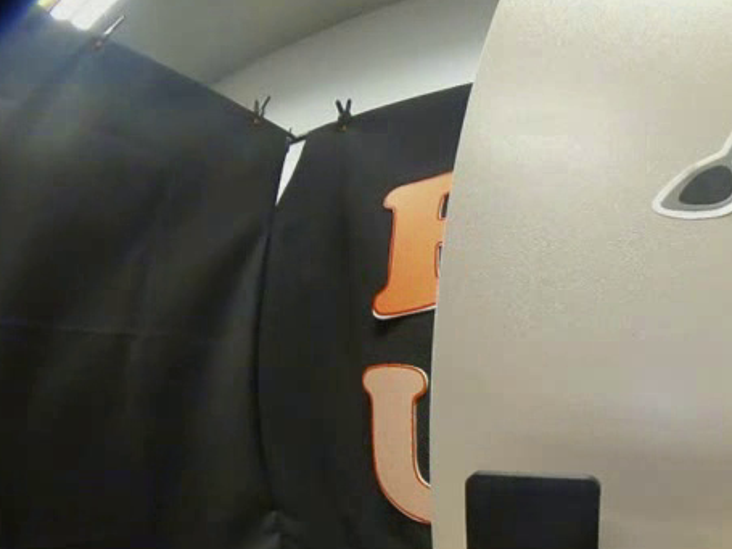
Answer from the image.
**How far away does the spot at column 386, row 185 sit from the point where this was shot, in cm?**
104

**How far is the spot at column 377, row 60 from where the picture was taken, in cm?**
137

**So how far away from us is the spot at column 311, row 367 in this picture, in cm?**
98

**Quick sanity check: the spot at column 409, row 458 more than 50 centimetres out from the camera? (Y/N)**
Y.

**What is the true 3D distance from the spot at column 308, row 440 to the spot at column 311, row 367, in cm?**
15

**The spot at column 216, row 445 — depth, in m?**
0.93

